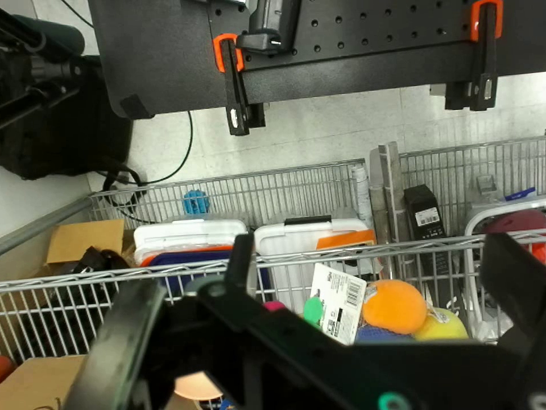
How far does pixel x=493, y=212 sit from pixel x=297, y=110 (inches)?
23.9 inches.
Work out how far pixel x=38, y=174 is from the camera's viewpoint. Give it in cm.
102.3 centimetres.
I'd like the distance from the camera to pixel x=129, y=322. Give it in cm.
10.2 centimetres.
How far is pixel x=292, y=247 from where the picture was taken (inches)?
40.5 inches.
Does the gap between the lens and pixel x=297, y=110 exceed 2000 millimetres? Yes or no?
No.
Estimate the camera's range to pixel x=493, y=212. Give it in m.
0.968 metres.
